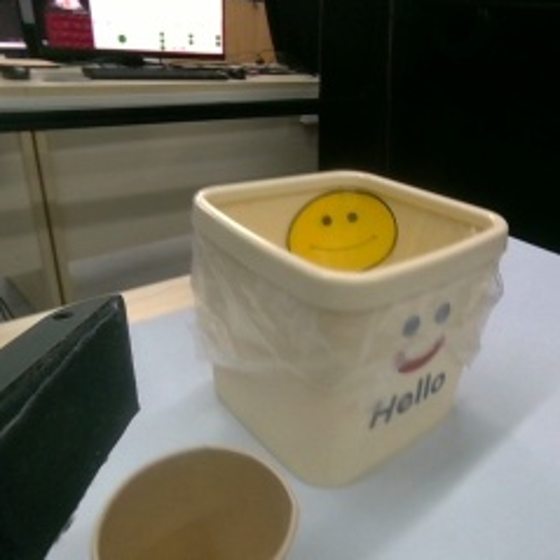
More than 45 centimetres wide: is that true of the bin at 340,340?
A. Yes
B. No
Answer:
B
